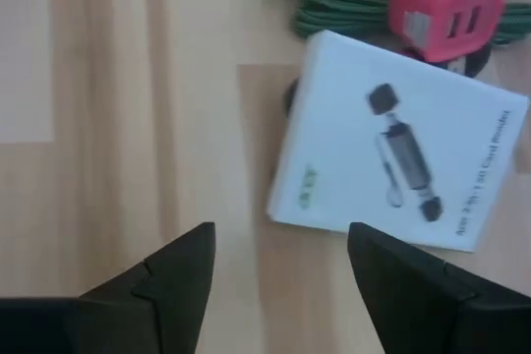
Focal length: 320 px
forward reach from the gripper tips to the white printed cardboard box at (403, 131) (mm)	49
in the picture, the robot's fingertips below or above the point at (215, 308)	above
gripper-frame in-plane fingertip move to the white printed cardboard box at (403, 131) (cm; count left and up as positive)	(-5.8, 2.5)
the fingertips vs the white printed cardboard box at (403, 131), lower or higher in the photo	lower
